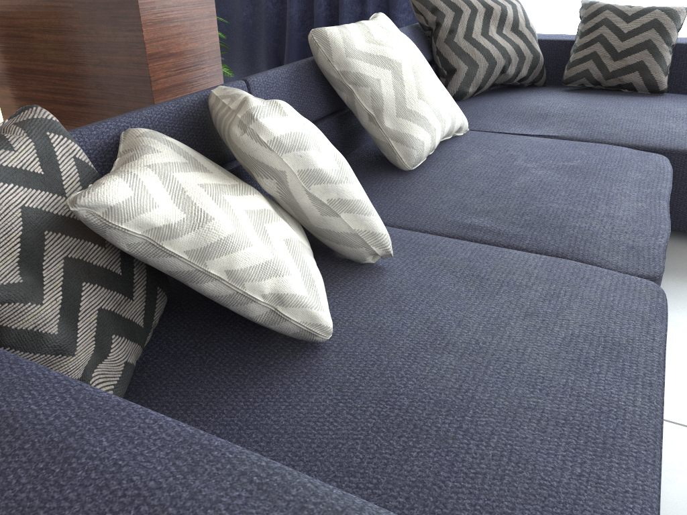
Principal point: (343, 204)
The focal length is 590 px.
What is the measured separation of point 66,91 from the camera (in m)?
2.66

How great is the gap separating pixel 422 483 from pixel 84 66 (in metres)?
2.41

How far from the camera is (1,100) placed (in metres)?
2.90

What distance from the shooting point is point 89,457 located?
467mm

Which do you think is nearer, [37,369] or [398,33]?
[37,369]

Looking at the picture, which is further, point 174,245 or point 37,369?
point 174,245

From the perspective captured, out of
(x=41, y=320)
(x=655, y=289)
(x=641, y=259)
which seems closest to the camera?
(x=41, y=320)

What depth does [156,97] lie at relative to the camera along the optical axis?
2438 millimetres

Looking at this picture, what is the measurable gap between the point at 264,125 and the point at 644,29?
200 centimetres

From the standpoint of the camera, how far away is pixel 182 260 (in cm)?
79

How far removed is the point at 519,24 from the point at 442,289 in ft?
5.84

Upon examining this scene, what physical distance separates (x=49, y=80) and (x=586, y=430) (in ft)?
8.78

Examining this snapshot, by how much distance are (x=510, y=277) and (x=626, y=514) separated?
50cm

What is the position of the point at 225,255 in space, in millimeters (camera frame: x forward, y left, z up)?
(820, 164, -71)

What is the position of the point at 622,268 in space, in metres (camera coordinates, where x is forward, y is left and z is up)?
(1.16, -0.55, -0.12)

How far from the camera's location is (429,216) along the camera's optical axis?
1.38 meters

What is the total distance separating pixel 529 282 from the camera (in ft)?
3.55

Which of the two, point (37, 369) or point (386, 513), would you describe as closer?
point (386, 513)

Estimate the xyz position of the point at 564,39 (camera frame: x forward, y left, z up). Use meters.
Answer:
(2.60, -0.97, 0.72)

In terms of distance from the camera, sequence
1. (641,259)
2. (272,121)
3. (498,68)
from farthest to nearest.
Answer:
1. (498,68)
2. (641,259)
3. (272,121)

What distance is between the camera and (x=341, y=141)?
177cm

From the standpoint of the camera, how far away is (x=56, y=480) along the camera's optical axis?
1.48 feet

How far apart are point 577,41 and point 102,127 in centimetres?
207
